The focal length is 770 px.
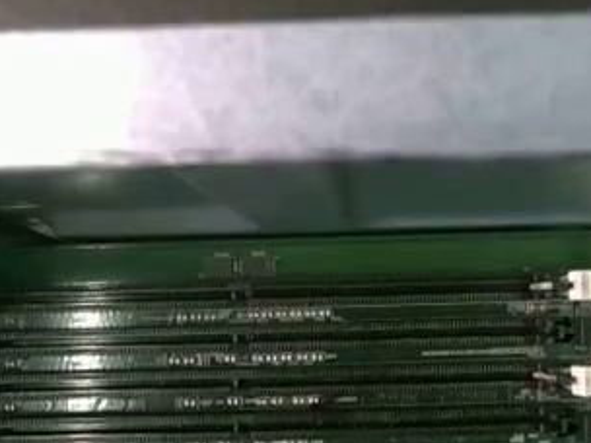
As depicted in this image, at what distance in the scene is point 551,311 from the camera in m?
0.171

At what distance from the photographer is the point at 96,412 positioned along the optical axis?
0.607 feet

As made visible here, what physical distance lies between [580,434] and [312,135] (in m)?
0.146

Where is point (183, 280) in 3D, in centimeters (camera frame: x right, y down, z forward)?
(-2.6, 1.4, 18.6)

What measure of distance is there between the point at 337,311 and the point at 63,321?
6.5 cm

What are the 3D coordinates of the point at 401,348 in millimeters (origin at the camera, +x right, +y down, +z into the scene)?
(25, 30, 179)

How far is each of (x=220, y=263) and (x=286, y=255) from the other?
0.62 inches

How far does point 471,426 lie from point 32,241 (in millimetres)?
113

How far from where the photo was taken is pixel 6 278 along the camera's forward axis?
190mm

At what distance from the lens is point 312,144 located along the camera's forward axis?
0.035m

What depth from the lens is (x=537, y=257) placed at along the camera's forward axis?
0.581 ft

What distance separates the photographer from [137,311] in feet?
0.610

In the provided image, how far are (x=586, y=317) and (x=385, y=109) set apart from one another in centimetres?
14.2

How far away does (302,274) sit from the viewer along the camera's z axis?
18.3cm

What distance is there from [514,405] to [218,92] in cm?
15.6

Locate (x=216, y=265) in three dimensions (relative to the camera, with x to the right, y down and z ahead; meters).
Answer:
(-0.018, 0.010, 0.185)

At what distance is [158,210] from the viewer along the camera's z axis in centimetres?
17.8

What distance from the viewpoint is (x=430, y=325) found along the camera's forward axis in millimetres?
178
